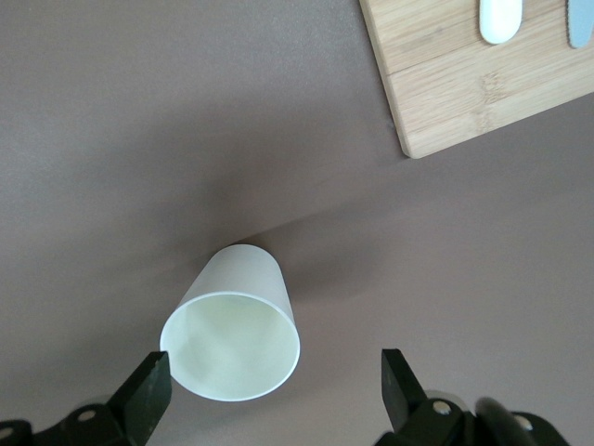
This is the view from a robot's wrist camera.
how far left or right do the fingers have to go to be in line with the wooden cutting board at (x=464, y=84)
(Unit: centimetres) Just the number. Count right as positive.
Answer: 11.1
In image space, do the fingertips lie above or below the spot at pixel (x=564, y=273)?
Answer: below
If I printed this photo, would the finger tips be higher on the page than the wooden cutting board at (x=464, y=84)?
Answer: no
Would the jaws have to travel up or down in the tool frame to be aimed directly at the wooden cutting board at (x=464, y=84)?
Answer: up
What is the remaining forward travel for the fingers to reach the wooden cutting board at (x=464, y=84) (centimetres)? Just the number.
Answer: 6.5
